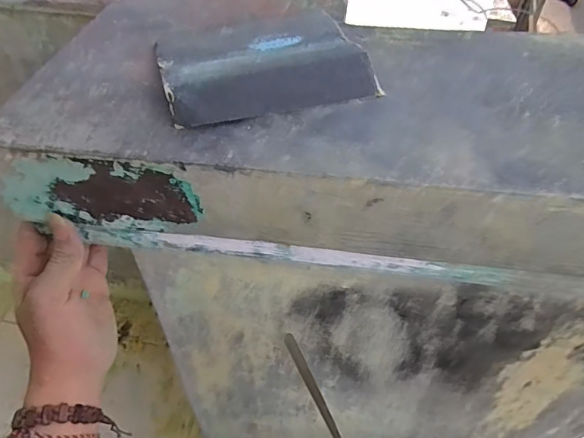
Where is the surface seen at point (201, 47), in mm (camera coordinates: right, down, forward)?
(-70, -133, 350)

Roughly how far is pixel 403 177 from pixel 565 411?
446mm

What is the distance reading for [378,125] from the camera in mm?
297

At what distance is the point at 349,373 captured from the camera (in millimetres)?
530

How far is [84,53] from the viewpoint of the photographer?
358 mm

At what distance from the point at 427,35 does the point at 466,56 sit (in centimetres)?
4.3

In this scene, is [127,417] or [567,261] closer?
[567,261]

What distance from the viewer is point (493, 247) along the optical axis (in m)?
0.29

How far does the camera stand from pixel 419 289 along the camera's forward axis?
1.317 feet

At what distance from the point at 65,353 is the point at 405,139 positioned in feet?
0.89

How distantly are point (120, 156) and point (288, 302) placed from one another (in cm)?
22.8

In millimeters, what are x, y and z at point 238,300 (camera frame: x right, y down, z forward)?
(-53, 81, 446)

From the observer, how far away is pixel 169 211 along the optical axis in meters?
0.30

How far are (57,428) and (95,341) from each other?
0.06 metres

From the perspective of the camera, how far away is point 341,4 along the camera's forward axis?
0.43m

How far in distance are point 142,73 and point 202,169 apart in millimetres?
116

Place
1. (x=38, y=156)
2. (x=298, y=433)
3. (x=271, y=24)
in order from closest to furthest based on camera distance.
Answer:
(x=38, y=156) → (x=271, y=24) → (x=298, y=433)

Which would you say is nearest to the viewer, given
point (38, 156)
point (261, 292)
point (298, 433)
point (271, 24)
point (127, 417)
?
point (38, 156)

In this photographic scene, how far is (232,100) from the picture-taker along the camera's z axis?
0.978 ft

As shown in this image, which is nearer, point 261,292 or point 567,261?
point 567,261

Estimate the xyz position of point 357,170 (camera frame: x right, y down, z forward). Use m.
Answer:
(0.038, -0.028, 0.264)

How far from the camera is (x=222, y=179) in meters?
0.27
